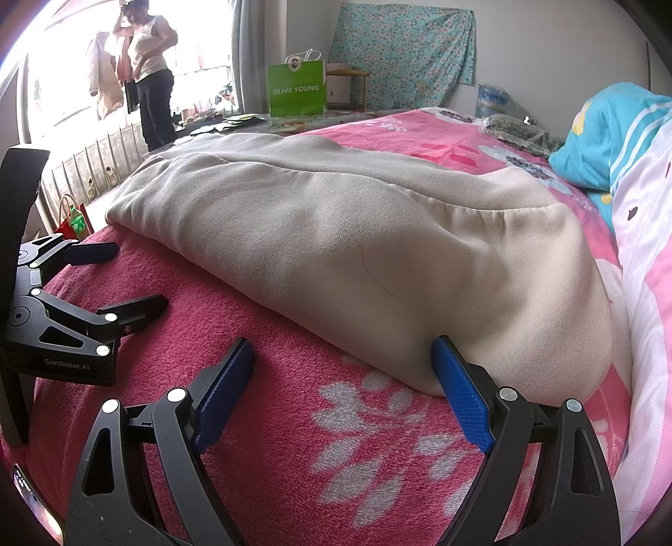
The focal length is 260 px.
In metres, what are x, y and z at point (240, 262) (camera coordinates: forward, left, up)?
(0.145, 0.056, 0.007)

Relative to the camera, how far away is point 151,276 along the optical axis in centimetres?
19.1

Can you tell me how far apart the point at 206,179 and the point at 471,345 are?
230 millimetres

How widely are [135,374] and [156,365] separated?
0.019m

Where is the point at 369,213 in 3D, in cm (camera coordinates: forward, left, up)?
(14.7, -1.9, 3.5)

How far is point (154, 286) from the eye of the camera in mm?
182

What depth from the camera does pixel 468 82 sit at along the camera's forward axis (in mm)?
2737

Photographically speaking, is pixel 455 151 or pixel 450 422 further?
pixel 455 151

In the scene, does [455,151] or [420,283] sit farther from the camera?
[455,151]

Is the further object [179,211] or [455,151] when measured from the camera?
[455,151]

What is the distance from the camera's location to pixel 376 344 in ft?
0.421

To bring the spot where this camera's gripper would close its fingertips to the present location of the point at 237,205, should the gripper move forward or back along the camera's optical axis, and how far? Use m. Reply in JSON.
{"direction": "forward", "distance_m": 0.041}

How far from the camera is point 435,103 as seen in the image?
3240 millimetres

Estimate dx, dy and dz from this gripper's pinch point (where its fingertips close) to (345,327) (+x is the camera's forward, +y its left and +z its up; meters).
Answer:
(0.001, -0.003, 0.009)

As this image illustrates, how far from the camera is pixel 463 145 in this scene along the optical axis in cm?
59.9

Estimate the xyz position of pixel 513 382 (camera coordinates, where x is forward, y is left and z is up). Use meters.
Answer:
(0.094, -0.084, -0.051)

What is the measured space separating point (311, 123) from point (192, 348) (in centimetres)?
92.2

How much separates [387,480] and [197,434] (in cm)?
9.0

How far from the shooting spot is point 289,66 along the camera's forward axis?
123.6cm

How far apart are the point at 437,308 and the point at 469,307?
1.9cm

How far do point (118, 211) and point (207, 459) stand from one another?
0.306 m

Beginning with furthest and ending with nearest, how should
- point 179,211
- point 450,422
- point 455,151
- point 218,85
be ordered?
point 218,85
point 455,151
point 179,211
point 450,422

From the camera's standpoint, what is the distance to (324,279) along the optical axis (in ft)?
0.437

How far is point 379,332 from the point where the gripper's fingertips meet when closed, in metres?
0.021

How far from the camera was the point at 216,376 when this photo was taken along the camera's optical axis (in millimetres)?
91

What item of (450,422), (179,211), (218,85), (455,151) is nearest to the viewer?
(450,422)

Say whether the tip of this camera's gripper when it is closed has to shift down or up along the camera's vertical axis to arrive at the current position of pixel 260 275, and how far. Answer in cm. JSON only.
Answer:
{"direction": "up", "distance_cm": 3.5}
